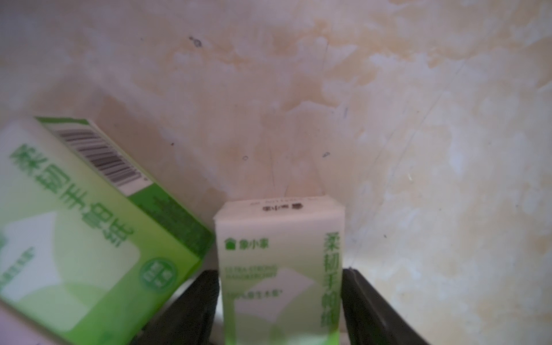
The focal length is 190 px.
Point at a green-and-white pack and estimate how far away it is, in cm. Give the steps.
Location: (279, 237)
Opposite edges: (219, 270), (341, 270)
Span in the image = 341 − 219 = 122 px
True span ≈ 4.6 cm
Depth = focal length × true span ÷ span in the image = 190 × 4.6 ÷ 122 = 7.2 cm
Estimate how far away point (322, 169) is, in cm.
9.9
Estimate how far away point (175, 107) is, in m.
0.09
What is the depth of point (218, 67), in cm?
8.6
